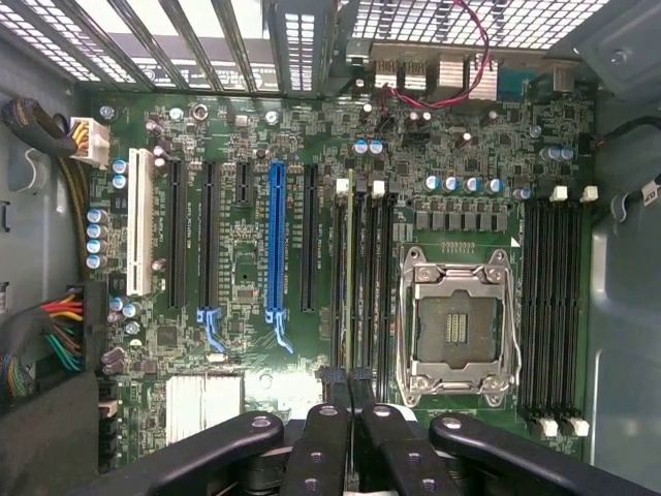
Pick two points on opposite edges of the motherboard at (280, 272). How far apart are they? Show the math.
True size ≈ 31.6 cm
Edges: (91, 276), (588, 268)
Size in the image = √((588 − 91)² + (276 − 268)²) = 497 px
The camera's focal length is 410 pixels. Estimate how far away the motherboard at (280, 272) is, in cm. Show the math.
Distance from the camera = focal length × true size ÷ size in the image = 410 × 31.6 ÷ 497 = 26.1 cm
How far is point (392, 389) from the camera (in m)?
0.260
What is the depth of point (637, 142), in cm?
23.1
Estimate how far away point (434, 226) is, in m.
0.256
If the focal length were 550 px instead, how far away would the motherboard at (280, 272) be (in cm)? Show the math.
Distance from the camera = focal length × true size ÷ size in the image = 550 × 31.6 ÷ 497 = 35.0 cm
